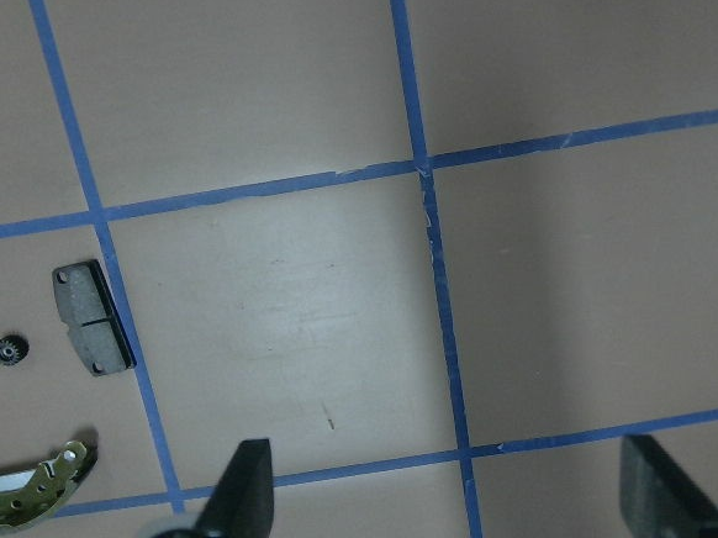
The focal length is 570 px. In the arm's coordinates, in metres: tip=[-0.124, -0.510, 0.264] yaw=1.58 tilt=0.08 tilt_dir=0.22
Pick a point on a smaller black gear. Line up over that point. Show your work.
Smaller black gear: at (15, 347)
Where the gripper would land: (410, 252)
Error right in the picture ≈ -0.303 m
Error up in the picture ≈ -0.064 m
Picture right, in the arm's axes = (cos(yaw), sin(yaw)) = (cos(1.58), sin(1.58)) = (-0.009, 1.000)
Picture up, in the arm's axes = (-sin(yaw), cos(yaw)) = (-1.000, -0.009)
Move = error right · picture right + error up · picture up = -0.303 · (-0.009, 1.000) + (-0.064) · (-1.000, -0.009) = (0.067, -0.302) m
Goal = tip + move = (-0.124, -0.510) + (0.067, -0.302) = (-0.057, -0.812) m
Distance to move = √(0.067² + (-0.302)²) = 0.309 m
Already lined up (within 0.02 m)? 0.309 ≥ 0.02, so no
